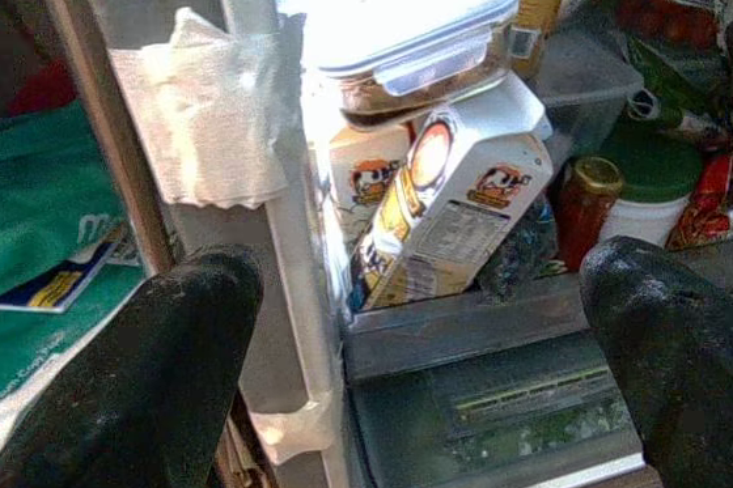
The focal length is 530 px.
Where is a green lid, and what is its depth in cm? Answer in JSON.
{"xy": [661, 168], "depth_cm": 42.5}
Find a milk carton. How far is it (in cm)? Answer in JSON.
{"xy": [478, 165], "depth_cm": 33.4}
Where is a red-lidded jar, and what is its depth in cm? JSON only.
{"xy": [592, 190], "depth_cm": 39.1}
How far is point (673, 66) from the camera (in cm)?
45.4
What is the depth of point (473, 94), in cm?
35.1
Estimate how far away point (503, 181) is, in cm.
34.5
